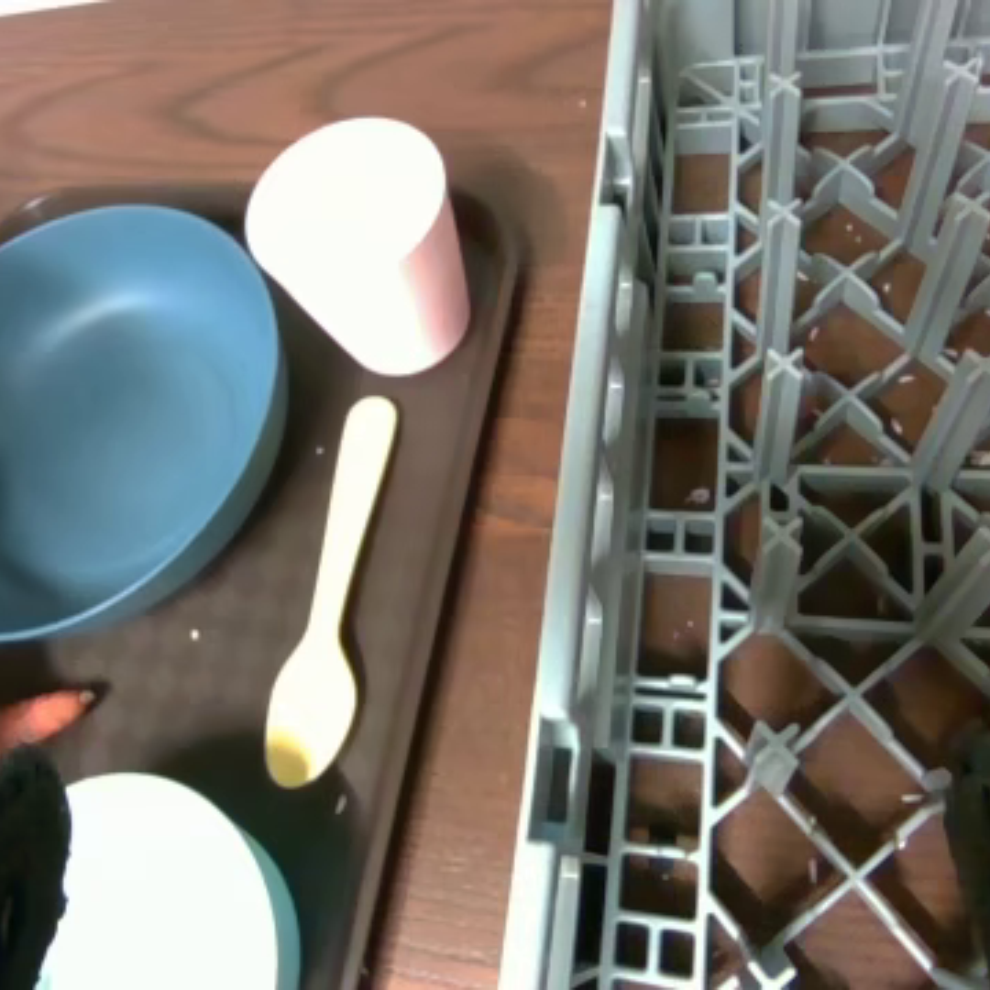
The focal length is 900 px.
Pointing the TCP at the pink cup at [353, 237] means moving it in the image up.
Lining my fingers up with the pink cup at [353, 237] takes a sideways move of 52 millimeters to the left.
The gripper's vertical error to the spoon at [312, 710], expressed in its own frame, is 140 millimeters down.
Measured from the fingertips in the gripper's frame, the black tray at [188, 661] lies 122 millimeters to the left, 140 millimeters down and 225 millimeters forward.
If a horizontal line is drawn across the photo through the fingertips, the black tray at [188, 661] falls above it.
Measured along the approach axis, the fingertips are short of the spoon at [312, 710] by 195 millimeters.
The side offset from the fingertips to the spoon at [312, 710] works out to 67 millimeters to the left.
